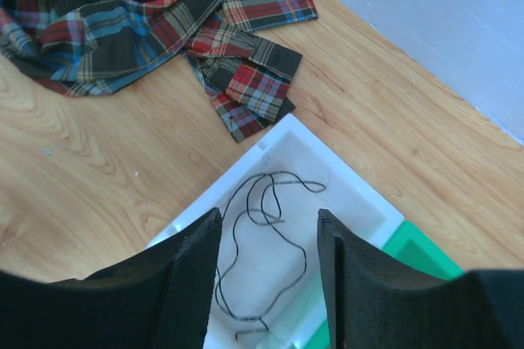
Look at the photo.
> If you stood in front of the camera facing into its lens, which hand would be on the side of the plaid cloth at pixel (85, 44): left or right?
A) right
B) left
A
> To keep the part of the plaid cloth at pixel (85, 44) in view, which half of the photo should you cover, the left or right?
A) right
B) left
A
